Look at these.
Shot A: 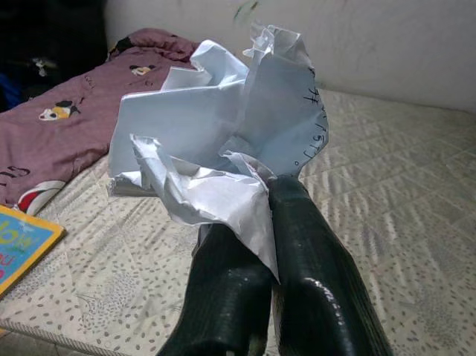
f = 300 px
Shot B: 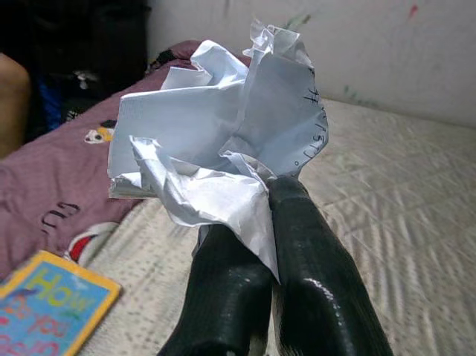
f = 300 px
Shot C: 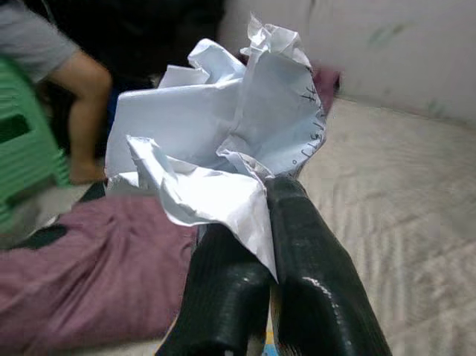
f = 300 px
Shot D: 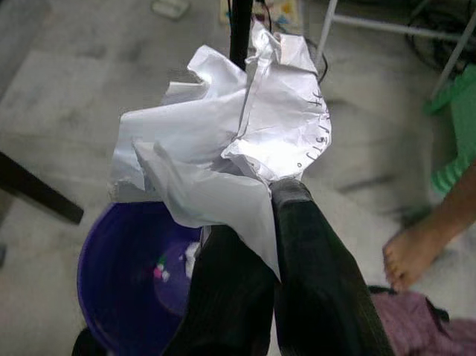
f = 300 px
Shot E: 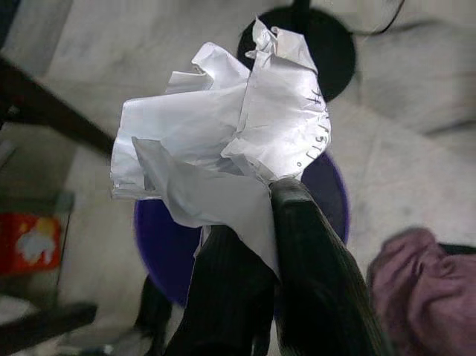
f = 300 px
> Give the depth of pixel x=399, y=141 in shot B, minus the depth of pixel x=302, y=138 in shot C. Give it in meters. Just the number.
0.959
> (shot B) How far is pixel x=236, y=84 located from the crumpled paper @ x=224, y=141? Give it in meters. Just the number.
0.019
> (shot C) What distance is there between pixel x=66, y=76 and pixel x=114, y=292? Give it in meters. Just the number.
0.804
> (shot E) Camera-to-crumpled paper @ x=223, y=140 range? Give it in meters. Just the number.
0.114
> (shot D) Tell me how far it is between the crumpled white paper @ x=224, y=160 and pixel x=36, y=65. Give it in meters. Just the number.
1.037
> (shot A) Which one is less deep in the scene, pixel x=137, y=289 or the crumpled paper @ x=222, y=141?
crumpled paper @ x=222, y=141
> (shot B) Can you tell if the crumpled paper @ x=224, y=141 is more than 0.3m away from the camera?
No.
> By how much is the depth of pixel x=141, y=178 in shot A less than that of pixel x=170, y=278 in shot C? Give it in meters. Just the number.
0.372
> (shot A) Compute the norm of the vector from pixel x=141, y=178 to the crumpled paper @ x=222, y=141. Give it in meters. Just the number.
0.031
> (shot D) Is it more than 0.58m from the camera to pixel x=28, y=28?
Yes.
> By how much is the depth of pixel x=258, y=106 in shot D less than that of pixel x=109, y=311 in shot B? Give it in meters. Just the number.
0.376
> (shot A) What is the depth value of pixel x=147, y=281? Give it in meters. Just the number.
0.514
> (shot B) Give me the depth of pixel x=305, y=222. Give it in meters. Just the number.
0.065
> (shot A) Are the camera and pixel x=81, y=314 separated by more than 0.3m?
Yes.
